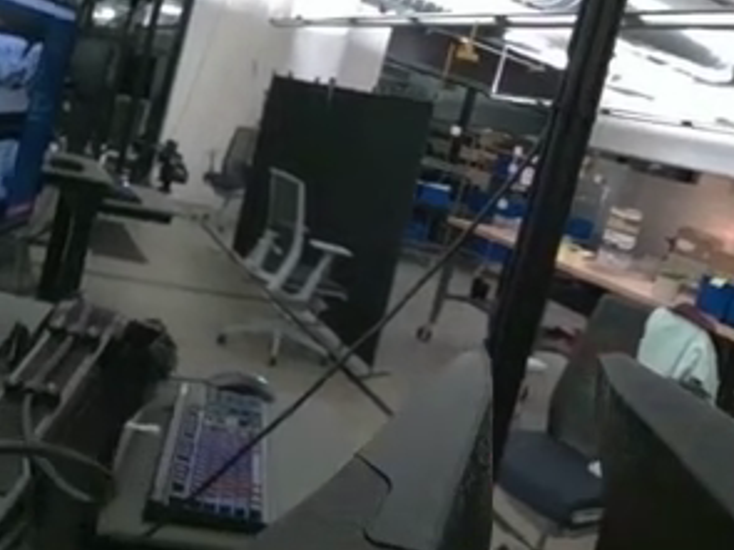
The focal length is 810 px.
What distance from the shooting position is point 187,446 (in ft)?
4.08

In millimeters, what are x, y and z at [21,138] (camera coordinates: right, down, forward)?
(-585, -236, 1438)

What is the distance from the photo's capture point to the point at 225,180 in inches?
222.93

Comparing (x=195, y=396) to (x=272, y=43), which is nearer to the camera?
(x=195, y=396)

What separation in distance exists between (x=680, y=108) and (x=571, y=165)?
4972 mm

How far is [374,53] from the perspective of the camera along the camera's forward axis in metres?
5.61

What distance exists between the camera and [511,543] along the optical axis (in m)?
2.97

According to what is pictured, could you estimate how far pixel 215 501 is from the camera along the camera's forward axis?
3.627ft

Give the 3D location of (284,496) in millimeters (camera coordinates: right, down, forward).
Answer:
(-115, 318, 1199)

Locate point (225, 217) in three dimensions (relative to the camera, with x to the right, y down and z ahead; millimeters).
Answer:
(-953, -398, 5652)

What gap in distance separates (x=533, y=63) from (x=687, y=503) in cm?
561.2

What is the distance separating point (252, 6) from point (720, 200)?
3.50 meters

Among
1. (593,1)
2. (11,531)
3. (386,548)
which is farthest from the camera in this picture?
(593,1)

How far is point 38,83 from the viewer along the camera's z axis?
1436 millimetres

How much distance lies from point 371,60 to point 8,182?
441.5cm

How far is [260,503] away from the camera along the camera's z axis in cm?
112.7

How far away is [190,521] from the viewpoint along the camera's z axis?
3.526ft

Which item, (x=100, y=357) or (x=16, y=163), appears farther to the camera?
(x=16, y=163)

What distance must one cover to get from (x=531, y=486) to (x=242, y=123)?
3763 mm

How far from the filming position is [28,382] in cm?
52.6

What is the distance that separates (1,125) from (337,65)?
4.50 meters

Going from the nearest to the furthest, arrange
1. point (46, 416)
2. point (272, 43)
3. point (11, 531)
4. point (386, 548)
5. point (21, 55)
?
point (386, 548)
point (11, 531)
point (46, 416)
point (21, 55)
point (272, 43)

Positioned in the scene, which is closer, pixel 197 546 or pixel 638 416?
pixel 638 416
